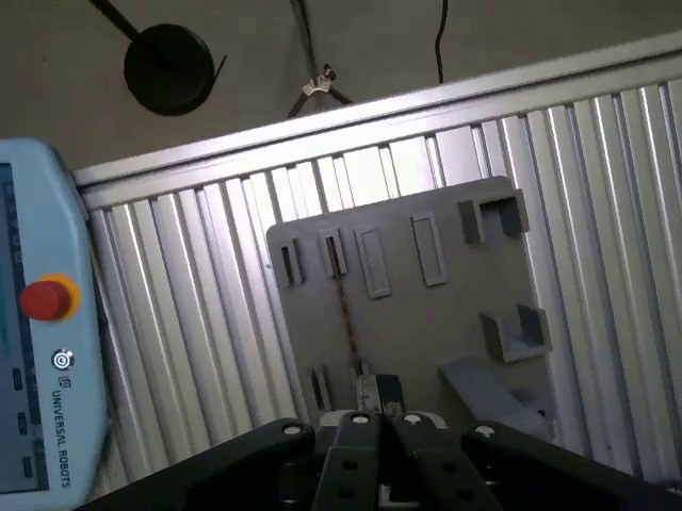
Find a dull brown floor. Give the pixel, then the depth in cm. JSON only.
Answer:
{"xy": [533, 32], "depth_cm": 111.1}

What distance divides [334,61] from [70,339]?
1009 millimetres

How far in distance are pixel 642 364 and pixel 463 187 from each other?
0.723ft

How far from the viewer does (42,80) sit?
3.756 feet

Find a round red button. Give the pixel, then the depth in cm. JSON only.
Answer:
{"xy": [49, 299], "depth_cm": 30.4}

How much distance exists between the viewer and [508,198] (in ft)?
1.044

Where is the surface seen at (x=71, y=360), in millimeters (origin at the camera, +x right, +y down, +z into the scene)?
(-209, 78, 324)

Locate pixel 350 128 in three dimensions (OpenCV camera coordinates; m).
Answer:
(0.007, -0.109, 0.349)

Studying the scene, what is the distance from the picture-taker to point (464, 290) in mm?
349

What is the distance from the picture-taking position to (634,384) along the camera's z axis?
36.0cm

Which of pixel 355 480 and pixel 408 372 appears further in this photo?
pixel 408 372

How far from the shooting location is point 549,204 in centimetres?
35.2

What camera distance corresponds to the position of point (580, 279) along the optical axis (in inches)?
14.08

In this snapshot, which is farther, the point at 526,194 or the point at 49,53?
the point at 49,53

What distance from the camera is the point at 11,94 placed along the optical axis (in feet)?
3.777

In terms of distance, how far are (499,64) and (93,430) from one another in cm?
119.9

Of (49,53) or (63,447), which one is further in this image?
(49,53)

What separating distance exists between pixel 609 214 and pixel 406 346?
204mm

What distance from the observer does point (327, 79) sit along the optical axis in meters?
0.871
